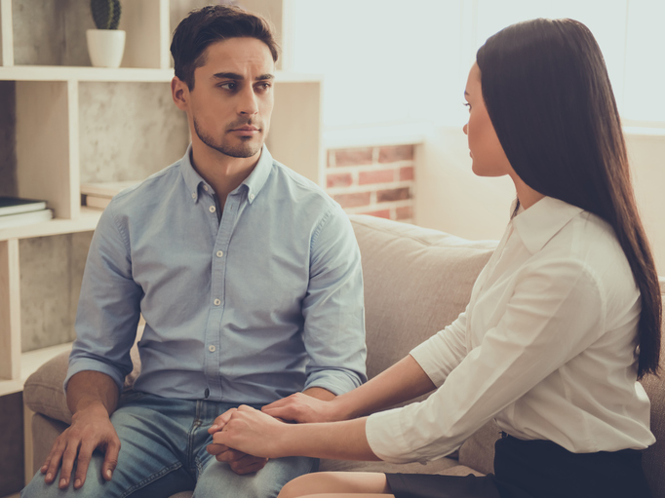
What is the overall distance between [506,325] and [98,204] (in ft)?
4.96

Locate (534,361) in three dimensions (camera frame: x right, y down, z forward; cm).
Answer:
(29, 16, 104)

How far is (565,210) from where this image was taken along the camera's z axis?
110 centimetres

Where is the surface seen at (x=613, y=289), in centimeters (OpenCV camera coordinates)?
(41, 6, 105)

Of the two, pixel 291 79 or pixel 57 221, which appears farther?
pixel 291 79

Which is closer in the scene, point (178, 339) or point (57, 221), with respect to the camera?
point (178, 339)

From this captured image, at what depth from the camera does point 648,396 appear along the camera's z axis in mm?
1301

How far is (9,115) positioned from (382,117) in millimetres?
1780

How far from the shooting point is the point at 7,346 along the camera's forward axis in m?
1.94

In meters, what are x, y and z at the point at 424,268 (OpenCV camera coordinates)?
(0.23, 0.05, 1.78)

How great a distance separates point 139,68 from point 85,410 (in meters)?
1.11

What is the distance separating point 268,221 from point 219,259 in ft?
0.45

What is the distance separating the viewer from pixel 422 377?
142cm

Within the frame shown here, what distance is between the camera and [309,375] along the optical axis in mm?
1550

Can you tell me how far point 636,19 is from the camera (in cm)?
275

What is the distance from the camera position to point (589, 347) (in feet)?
3.52

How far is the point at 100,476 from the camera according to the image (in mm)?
1378

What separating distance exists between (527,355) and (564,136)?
0.32 metres

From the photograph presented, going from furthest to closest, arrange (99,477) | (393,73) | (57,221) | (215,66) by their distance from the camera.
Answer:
(393,73), (57,221), (215,66), (99,477)

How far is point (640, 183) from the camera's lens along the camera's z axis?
2604 mm

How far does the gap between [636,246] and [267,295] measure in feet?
2.55

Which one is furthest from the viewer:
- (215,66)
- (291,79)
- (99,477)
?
(291,79)
